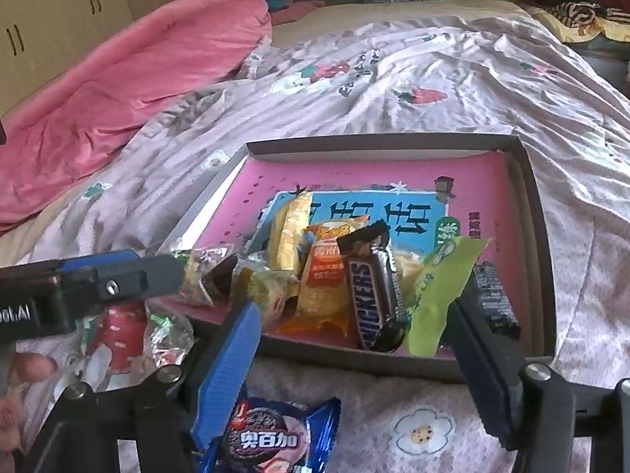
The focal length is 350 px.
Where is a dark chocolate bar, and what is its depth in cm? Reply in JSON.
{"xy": [370, 272], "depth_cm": 19.6}
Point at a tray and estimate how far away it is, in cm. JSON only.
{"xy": [421, 181], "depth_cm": 31.8}
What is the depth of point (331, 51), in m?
0.733
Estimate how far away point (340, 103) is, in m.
0.504
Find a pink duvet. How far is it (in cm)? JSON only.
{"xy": [70, 130], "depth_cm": 52.9}
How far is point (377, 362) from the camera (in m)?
0.176
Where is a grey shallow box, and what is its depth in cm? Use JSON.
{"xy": [533, 303], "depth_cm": 19.7}
